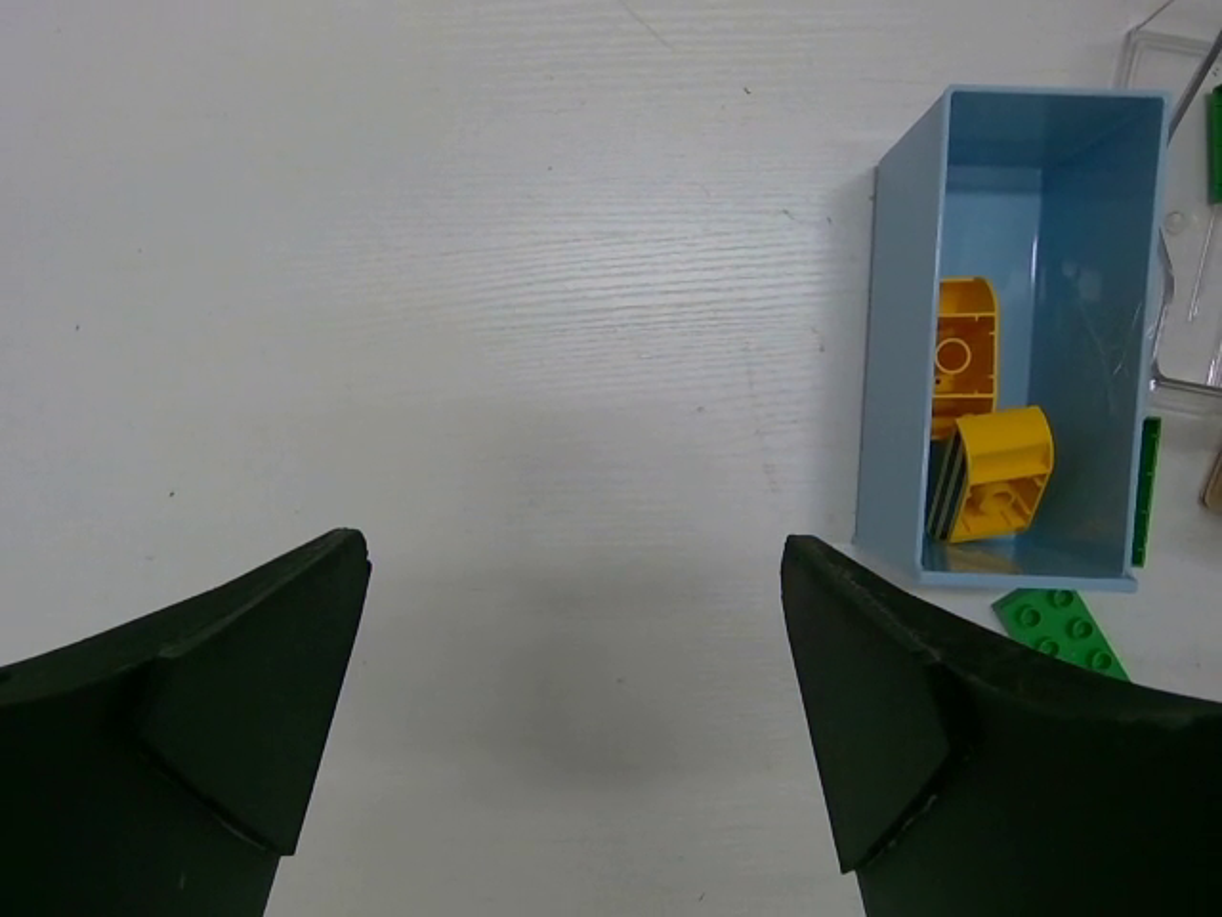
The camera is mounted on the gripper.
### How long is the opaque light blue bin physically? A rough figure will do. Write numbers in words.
Seventeen centimetres.

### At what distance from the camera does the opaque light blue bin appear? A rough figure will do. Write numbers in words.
Thirty-one centimetres.

